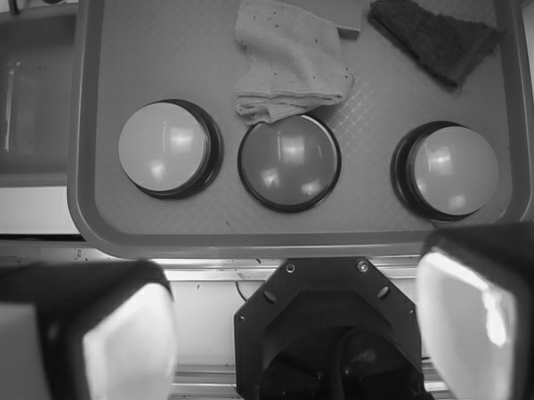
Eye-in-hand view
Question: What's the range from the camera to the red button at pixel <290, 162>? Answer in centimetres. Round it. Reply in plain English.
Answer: About 26 centimetres.

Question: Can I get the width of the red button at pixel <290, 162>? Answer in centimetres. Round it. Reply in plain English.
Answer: Around 8 centimetres across.

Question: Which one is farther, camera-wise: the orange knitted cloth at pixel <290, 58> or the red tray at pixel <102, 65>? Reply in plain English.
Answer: The red tray is more distant.

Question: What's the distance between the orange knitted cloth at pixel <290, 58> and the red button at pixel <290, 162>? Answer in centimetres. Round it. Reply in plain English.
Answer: Close to 8 centimetres.

